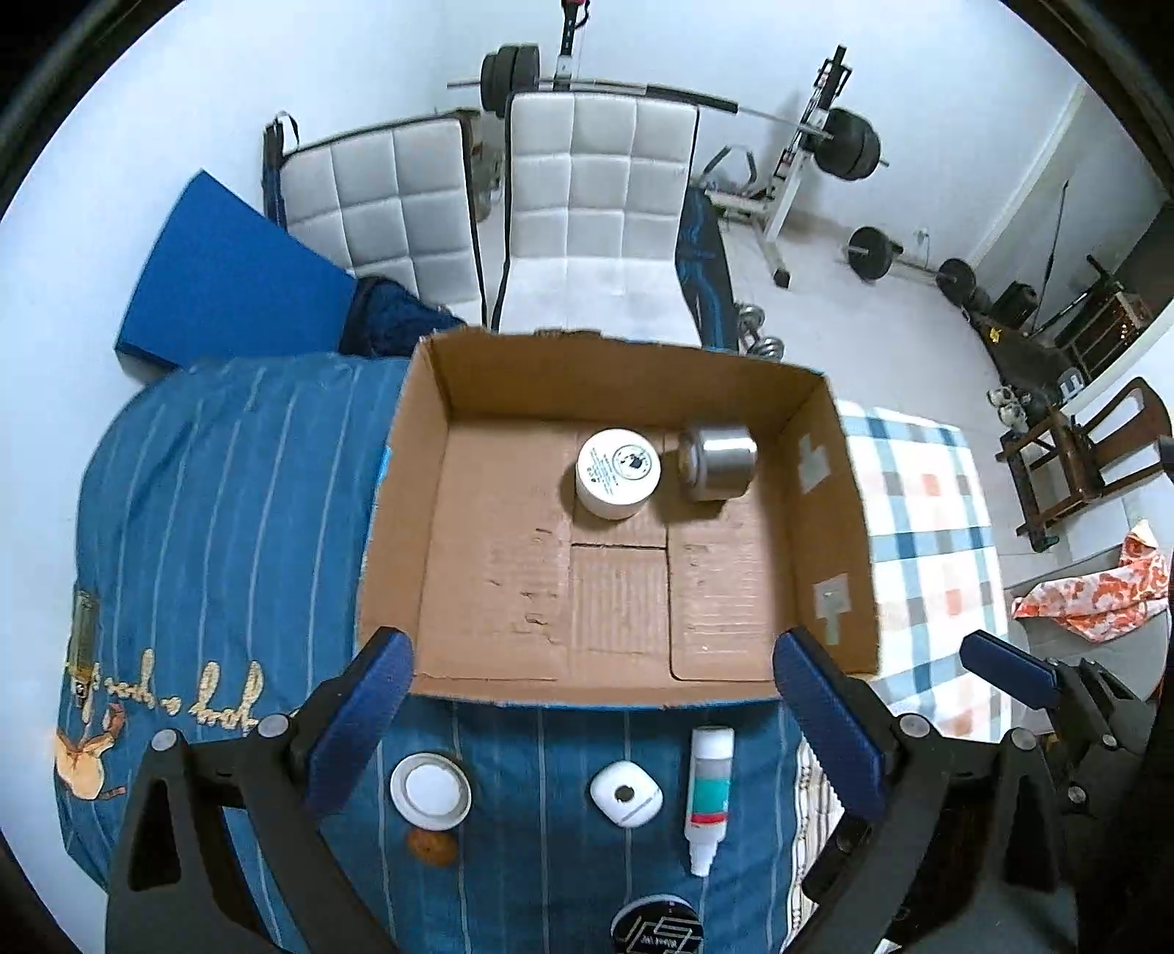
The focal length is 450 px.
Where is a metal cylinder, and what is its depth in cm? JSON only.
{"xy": [718, 456], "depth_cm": 34.2}
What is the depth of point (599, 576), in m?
0.36
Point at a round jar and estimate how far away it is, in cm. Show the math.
Pixel: (618, 474)
Edge pixels: (618, 428), (618, 520)
Span in pixels = 520 - 428 = 92 px
True span ~ 7.6 cm
Distance from the camera = focal length * true span / span in pixels = 450 * 7.6 / 92 = 37.2 cm
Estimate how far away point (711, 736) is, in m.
0.30
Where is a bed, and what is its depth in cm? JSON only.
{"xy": [220, 514], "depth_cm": 33.2}
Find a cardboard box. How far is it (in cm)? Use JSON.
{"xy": [470, 514], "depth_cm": 37.2}
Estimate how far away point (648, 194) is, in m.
0.82
